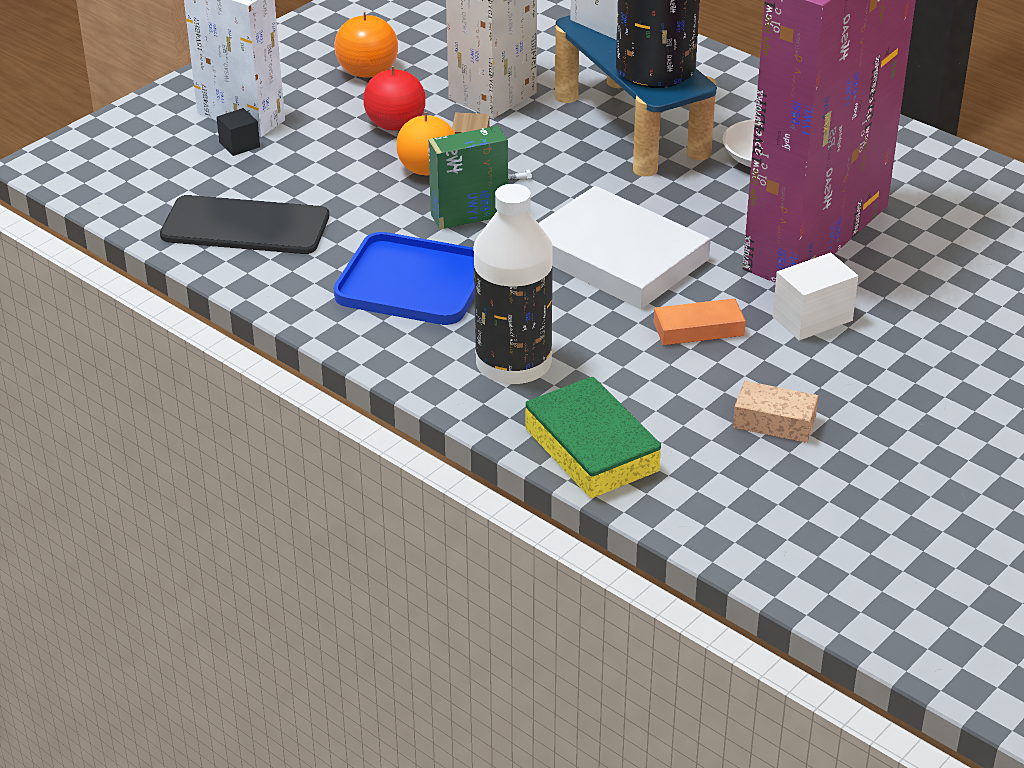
The z-distance from the camera to the spot at pixel column 609, row 480 is 1.68 m.
The estimated depth of the cube seen at column 238, row 131 from the camera is 2.09 m.
The camera sees the spot at pixel column 561, row 75 at a depth of 2.17 m.
The photo places the spot at pixel column 919, row 296 at a depth of 1.91 m.
Along the camera's viewing axis, the tray seen at column 409, row 278 is 1.93 m out.
